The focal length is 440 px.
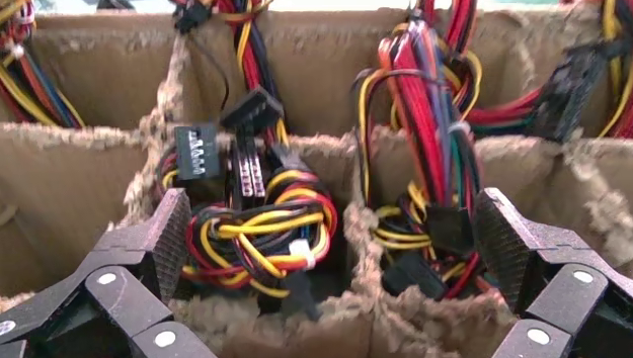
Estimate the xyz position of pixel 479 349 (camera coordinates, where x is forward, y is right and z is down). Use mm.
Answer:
(145, 53, 55)

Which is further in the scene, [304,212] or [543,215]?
[543,215]

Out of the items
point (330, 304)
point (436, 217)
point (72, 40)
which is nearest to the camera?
point (330, 304)

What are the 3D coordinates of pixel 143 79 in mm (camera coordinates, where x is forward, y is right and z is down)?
(262, -104, -60)

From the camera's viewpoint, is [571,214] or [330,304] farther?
[571,214]

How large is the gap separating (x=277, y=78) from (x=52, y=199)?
5.49 inches

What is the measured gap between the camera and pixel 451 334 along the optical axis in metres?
0.141

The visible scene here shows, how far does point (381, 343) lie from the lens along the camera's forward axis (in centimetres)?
14.3

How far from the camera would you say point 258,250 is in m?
0.134

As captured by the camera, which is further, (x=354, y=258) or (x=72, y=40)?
(x=72, y=40)

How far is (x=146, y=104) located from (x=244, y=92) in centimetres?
6.4

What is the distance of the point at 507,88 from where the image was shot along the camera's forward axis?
0.258 m

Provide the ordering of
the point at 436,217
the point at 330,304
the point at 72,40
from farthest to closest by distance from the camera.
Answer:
the point at 72,40
the point at 436,217
the point at 330,304

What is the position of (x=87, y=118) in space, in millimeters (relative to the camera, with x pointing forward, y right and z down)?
(275, -146, -38)

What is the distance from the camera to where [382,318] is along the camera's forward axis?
14.0 cm

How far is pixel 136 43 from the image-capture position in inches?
9.82

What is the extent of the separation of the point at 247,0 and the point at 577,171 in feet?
0.590

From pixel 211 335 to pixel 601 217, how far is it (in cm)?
15.4

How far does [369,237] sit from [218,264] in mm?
57

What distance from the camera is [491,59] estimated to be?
258 millimetres

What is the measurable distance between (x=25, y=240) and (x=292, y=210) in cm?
17.9

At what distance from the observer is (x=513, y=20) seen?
9.84 inches

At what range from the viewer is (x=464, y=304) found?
0.472 ft
